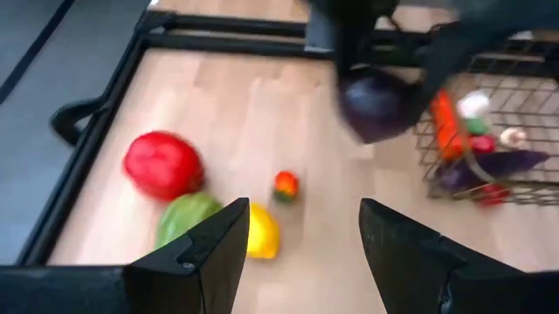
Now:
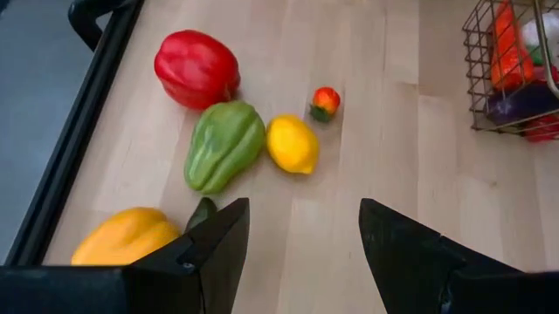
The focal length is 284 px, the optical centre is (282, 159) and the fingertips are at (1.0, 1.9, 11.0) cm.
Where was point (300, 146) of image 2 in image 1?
[261, 234]
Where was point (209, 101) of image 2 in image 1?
[175, 193]
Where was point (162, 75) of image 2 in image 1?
[131, 173]
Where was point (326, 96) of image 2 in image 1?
[285, 180]
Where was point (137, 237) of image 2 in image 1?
out of view
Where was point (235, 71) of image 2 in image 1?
[199, 164]
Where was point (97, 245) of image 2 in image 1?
out of view
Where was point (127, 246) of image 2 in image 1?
out of view
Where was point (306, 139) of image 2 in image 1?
[265, 226]
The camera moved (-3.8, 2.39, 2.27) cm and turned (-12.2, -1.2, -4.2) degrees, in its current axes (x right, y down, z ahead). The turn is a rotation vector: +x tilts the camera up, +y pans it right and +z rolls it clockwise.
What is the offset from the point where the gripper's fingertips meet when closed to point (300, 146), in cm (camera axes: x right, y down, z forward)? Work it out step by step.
Match in image 1: (261, 234)
Lens distortion: small
Without the rotation = (261, 234) rotated by (12.2, 1.2, 4.2) degrees = (264, 170)
Shift in x = 264 − 300 = -36 px
Pixels from centre = 264 − 282 = -18 px
Depth = (focal length × move right − pixels from centre × move ahead) ÷ shift = (284 × (-3.8) − (-18) × 2.27) ÷ (-36) = (-1079.2 − (-40.86)) ÷ (-36) = -1038.34 ÷ (-36) = 28.8 cm
Right of the camera = (x − centre x) × depth ÷ focal length = (300 − 282) × 28.8 ÷ 284 = 1.8 cm
Down from the camera = (y − centre y) × depth ÷ focal length = (146 − 159) × 28.8 ÷ 284 = -1.3 cm
From the fingertips = (right, down, depth) − fingertips = (1.8, -1.3, 28.8) − (1.0, 1.9, 11.0) = (0.8, -3.2, 17.8) cm
Is that point where the fingertips would close? no
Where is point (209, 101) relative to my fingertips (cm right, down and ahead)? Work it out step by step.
Match in image 1: (175, 193)
Lens distortion: small
Without the rotation = (175, 193) rotated by (12.2, 1.2, 4.2) degrees = (182, 125)
Shift in x = 182 − 209 = -27 px
Pixels from centre = 182 − 282 = -100 px
Depth = (focal length × move right − pixels from centre × move ahead) ÷ shift = (284 × (-3.8) − (-100) × 2.27) ÷ (-27) = (-1079.2 − (-227)) ÷ (-27) = -852.2 ÷ (-27) = 31.6 cm
Right of the camera = (x − centre x) × depth ÷ focal length = (209 − 282) × 31.6 ÷ 284 = -8.1 cm
Down from the camera = (y − centre y) × depth ÷ focal length = (101 − 159) × 31.6 ÷ 284 = -6.5 cm
From the fingertips = (right, down, depth) − fingertips = (-8.1, -6.5, 31.6) − (1.0, 1.9, 11.0) = (-9.1, -8.4, 20.6) cm
Is that point where the fingertips would close? no
